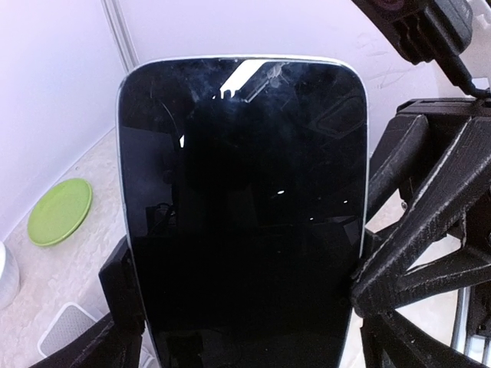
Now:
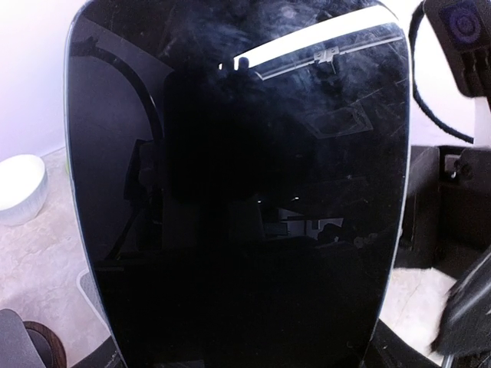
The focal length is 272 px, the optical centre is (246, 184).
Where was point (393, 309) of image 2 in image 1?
hidden
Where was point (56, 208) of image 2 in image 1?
[32, 278]
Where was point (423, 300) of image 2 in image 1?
hidden
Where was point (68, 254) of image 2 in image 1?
[51, 317]
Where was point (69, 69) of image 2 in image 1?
moved
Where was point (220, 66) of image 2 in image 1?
moved
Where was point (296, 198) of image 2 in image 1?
moved
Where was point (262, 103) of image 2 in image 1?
moved
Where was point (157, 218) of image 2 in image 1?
moved
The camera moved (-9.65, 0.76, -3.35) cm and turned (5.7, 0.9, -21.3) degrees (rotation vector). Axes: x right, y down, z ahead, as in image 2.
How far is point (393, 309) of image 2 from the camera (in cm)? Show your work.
Match in image 1: hidden, so can't triangulate
Depth by eye ≈ 29.8 cm
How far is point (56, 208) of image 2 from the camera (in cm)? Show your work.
Match in image 1: (32, 278)
Lens distortion: too large to triangulate
Depth by eye ≈ 33.6 cm
